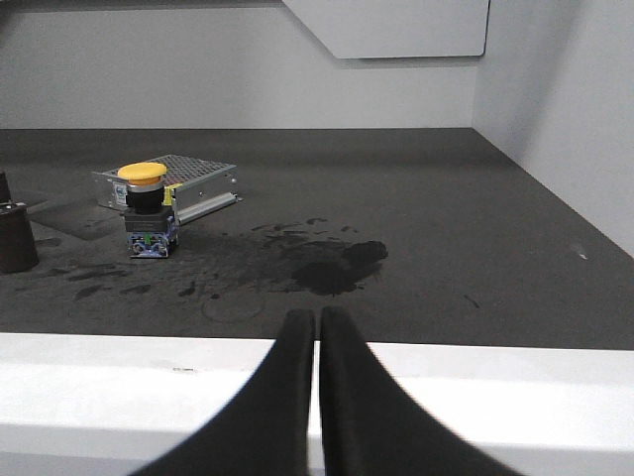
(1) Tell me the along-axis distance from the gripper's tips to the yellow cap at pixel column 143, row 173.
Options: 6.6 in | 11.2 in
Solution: 11.2 in
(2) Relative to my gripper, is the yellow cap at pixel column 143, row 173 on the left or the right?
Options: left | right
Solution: left
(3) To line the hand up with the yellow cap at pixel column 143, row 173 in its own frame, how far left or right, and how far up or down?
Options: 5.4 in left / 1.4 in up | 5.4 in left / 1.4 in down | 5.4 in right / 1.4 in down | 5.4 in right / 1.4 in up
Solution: 5.4 in left / 1.4 in down
